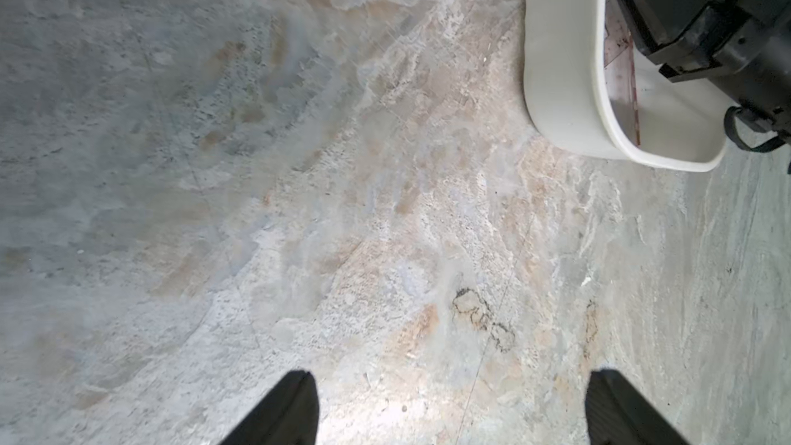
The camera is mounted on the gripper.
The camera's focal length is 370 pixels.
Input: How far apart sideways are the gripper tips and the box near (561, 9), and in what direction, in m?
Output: 0.061 m right
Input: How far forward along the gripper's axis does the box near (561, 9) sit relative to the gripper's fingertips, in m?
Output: 0.161 m
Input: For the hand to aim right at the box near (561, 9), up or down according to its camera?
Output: up
